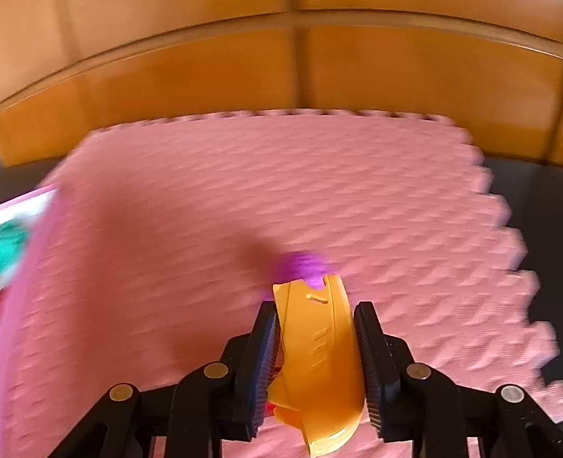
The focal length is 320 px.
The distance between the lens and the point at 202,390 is 71 millimeters.
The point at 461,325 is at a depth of 170 millimeters.
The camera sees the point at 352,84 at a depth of 369 millimeters.
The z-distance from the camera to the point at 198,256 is 240 millimeters.
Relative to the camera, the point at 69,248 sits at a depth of 265 millimeters.
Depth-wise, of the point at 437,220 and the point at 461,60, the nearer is the point at 437,220.
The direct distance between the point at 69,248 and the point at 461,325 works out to 339 millimeters.
